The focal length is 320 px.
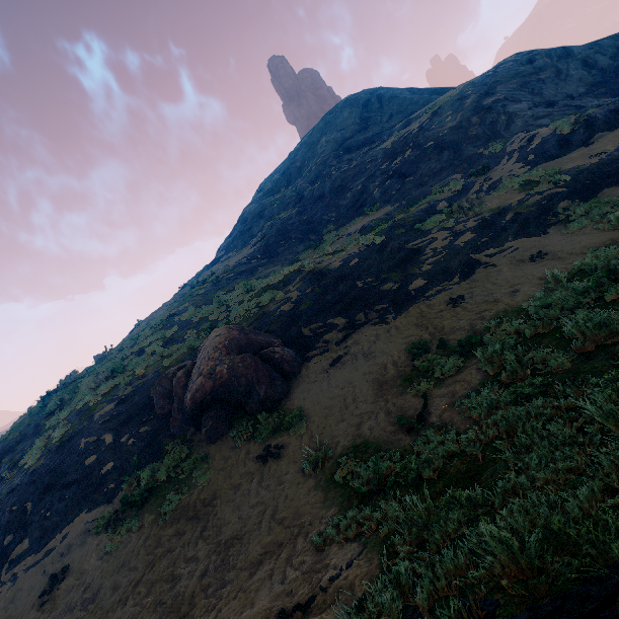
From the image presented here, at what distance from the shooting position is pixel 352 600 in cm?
288

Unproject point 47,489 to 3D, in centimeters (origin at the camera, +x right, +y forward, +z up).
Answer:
(-915, 1131, -627)

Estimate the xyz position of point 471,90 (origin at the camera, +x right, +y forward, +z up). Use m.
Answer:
(11.80, 23.49, 15.96)

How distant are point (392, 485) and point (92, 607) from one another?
6559 millimetres

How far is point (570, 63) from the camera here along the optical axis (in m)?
23.1

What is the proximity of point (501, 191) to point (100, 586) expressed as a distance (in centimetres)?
1841

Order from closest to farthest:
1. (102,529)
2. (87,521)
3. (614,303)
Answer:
(614,303), (102,529), (87,521)

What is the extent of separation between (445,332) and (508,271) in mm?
3490

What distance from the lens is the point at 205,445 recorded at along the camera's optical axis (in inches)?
384

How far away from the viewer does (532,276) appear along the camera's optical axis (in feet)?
29.5

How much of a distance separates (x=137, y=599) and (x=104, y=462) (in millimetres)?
6639

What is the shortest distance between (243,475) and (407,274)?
9.01 m

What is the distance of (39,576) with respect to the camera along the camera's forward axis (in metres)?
8.56

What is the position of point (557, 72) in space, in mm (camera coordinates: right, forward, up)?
(17449, 22718, 16698)

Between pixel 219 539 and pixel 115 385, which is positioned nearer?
pixel 219 539

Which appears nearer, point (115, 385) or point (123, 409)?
point (123, 409)

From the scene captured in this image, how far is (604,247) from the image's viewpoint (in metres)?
7.72

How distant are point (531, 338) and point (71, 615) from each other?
1052 cm

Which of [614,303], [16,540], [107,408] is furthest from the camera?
[107,408]

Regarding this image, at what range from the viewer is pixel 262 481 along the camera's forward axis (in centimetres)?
704

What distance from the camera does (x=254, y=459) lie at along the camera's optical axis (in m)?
8.00

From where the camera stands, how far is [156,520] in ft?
26.1

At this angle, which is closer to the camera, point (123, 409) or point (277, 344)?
point (277, 344)
